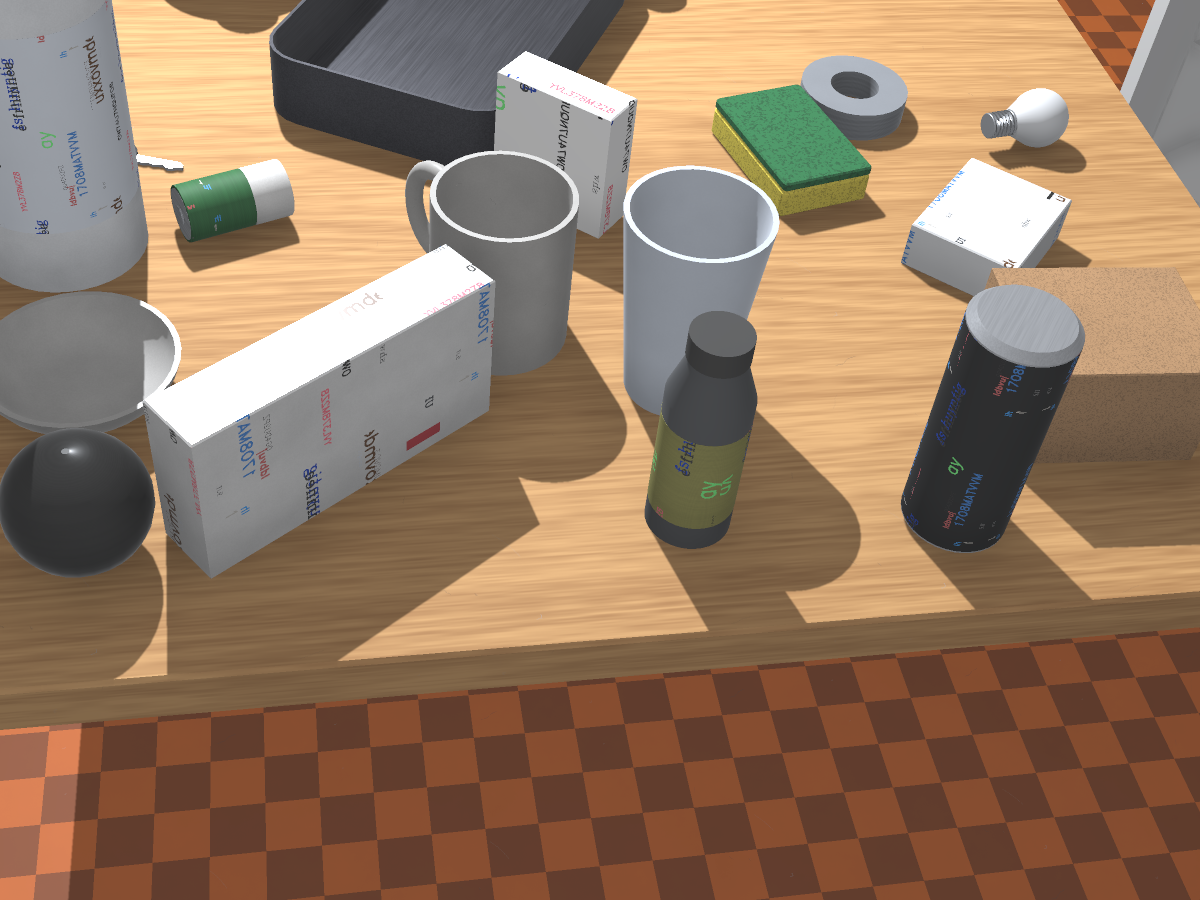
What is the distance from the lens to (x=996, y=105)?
1039mm

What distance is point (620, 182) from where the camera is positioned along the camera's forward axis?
0.891 metres

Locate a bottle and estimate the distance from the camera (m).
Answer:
[703, 433], 0.686 m

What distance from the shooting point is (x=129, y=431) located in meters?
0.764

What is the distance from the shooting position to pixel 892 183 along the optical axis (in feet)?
3.169

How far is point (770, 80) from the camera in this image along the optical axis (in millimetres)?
1035

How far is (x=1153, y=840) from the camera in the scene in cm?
140.1

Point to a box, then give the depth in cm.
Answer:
[569,132], 86.3 cm

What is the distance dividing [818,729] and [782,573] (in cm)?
75.3

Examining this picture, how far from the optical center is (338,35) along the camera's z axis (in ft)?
3.350

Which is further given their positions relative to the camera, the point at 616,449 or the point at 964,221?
the point at 964,221

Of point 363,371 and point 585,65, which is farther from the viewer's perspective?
point 585,65

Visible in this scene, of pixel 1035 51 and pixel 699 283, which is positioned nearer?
pixel 699 283

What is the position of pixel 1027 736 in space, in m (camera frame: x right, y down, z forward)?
(0.409, 0.274, 1.468)

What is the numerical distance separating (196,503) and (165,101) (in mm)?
387

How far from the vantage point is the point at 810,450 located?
79.7 centimetres

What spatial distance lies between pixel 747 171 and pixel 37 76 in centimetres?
42.1

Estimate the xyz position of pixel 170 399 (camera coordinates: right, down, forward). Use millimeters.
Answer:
(-184, -22, 659)

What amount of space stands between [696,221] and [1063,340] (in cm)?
20.4
